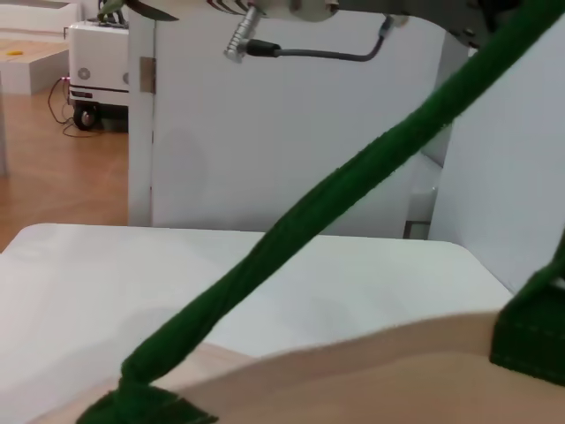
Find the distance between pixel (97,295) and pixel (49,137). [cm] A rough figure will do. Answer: 289 centimetres.
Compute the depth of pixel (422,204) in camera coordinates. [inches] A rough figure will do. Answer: 35 inches.
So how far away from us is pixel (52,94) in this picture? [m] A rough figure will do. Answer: 3.87 metres.
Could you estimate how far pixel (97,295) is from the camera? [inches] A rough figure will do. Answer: 21 inches.
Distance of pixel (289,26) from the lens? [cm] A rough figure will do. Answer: 69 centimetres.
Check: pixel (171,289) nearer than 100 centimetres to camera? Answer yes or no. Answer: Yes.
